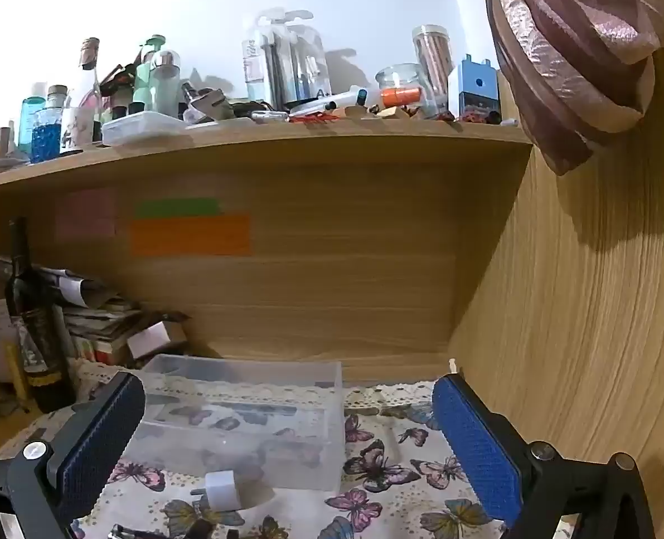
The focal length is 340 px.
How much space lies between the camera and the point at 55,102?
0.297 m

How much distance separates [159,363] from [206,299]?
5.22 inches

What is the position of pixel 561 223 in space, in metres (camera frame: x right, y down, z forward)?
(0.196, -0.040, 0.244)

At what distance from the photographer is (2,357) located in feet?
1.167

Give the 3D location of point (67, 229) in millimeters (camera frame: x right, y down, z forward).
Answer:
(-467, -78, 481)

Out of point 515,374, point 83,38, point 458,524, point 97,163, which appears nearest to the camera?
point 458,524

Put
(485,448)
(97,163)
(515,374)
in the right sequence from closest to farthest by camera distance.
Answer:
(485,448), (97,163), (515,374)

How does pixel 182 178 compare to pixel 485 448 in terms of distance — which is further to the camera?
pixel 182 178

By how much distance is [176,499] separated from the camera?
0.843 ft

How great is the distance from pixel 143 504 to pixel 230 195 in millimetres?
421

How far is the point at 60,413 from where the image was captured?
33.9cm

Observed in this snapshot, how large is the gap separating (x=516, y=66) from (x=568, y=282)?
0.178m

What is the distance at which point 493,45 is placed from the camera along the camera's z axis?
15.06 inches

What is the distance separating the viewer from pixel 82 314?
40.7 centimetres

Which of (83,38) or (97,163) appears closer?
(97,163)

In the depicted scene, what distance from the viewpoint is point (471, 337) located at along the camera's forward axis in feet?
1.428

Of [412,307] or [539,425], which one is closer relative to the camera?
[539,425]

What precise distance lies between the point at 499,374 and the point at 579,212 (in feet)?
0.675

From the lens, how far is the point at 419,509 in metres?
0.261

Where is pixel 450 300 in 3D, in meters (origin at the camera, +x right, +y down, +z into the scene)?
(0.188, 0.046, 0.520)

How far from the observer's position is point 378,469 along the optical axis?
32.7 centimetres

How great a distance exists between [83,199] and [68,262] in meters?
0.124

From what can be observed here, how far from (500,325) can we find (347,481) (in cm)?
23.7
